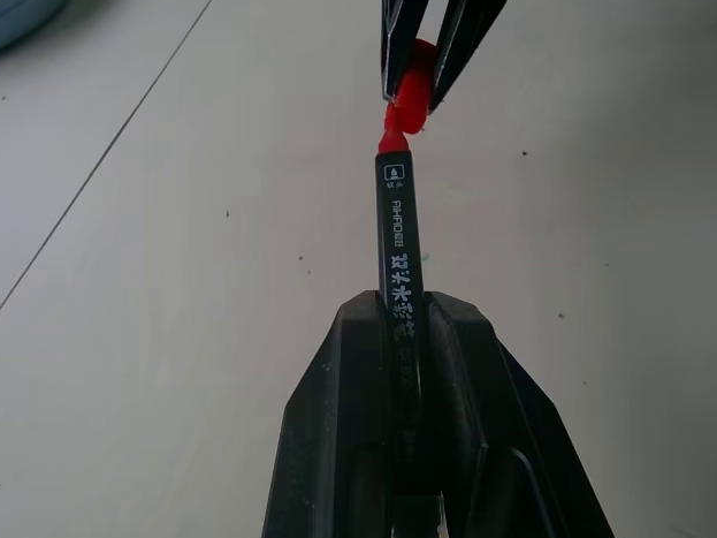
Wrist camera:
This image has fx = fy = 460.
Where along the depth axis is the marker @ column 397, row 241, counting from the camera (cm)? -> Around 9.4 centimeters.
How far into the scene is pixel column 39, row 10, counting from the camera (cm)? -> Around 32.1 centimeters.
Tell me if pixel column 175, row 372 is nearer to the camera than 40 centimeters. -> Yep.
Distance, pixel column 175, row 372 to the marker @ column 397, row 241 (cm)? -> Around 9.9 centimeters.
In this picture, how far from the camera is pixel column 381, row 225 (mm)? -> Around 96 millimeters.
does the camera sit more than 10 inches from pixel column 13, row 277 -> Nope.
